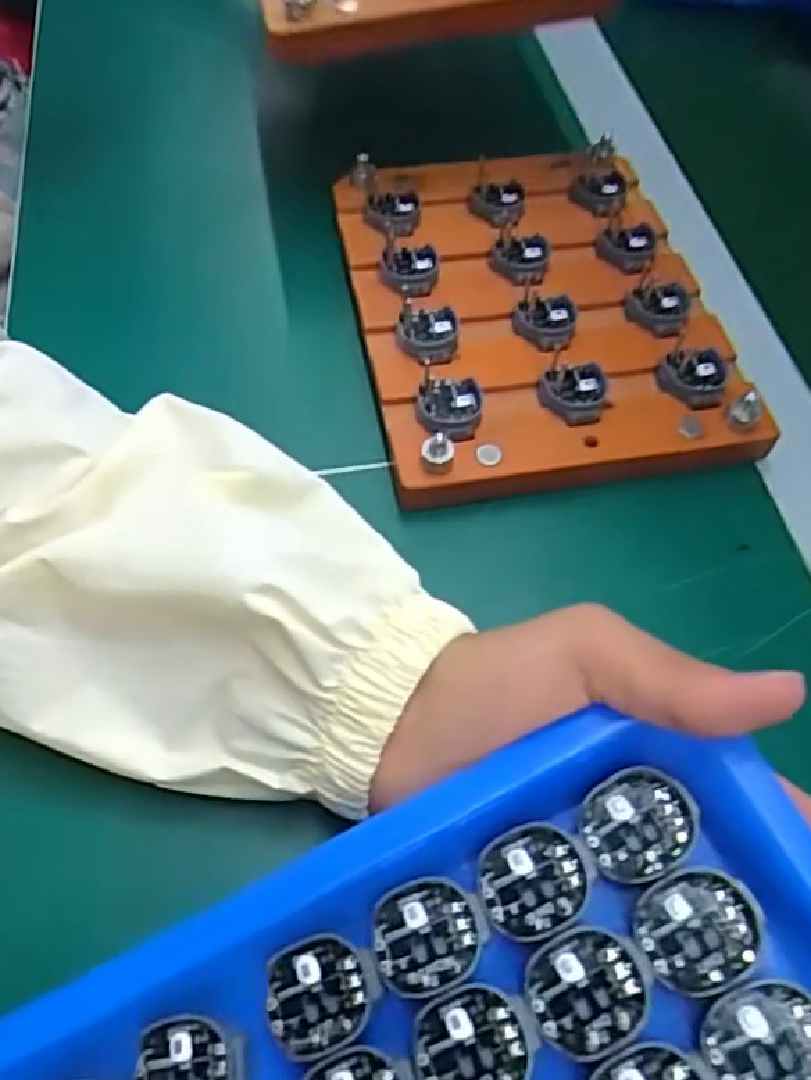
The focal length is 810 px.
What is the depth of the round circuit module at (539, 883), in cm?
20.3
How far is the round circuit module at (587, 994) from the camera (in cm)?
18.9
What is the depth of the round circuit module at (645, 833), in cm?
20.5
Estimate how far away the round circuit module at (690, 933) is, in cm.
19.1
